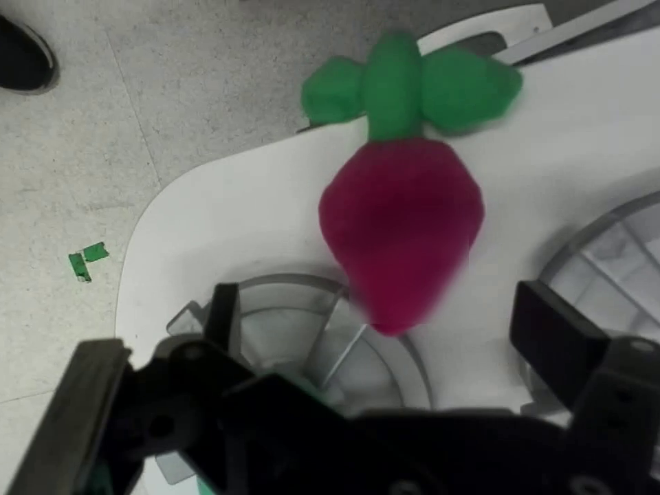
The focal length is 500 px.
[request] does the point at (x=388, y=364) exceed 30 cm in distance from the camera
Answer yes or no.
[reply] No.
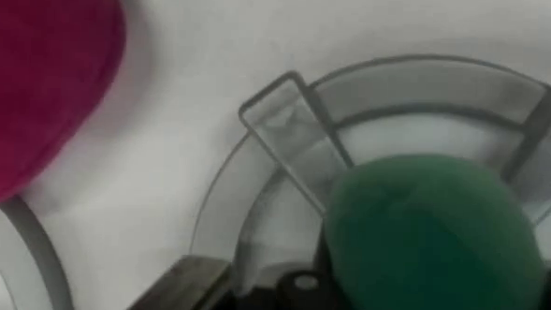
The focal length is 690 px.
[request] does the sink-side burner at (x=433, y=87) exceed 8 cm in distance from the camera
Answer yes or no.
[reply] Yes.
